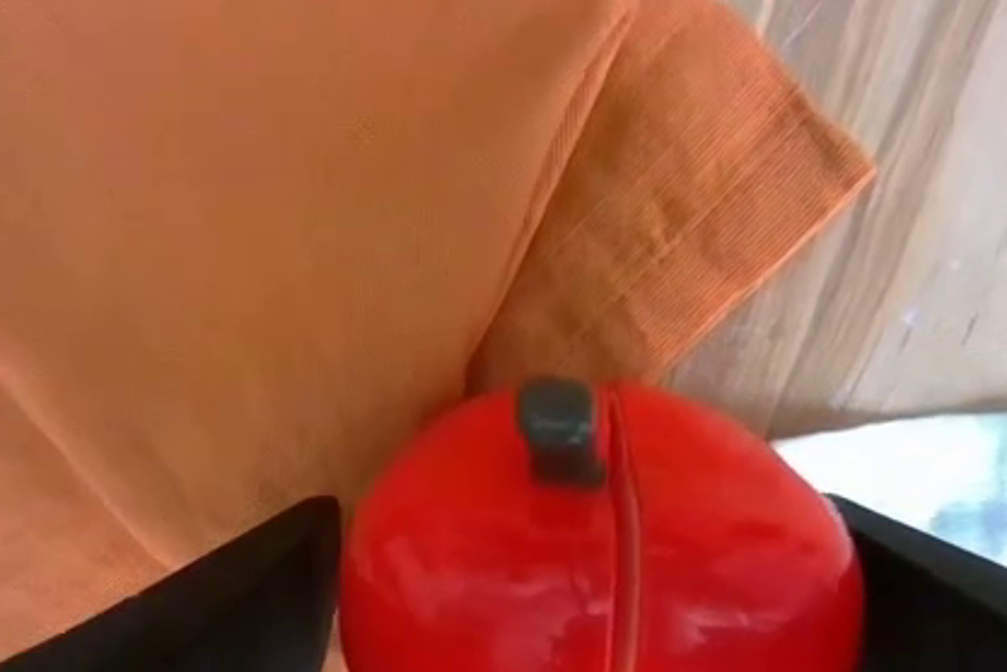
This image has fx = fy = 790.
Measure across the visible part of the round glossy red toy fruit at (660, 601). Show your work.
True size ≈ 5.6 cm
Edges: (339, 601), (863, 601)
Size in pixels = 863 - 339 = 524 px
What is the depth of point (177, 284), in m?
0.12
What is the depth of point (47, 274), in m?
0.12
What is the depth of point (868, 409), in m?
0.12
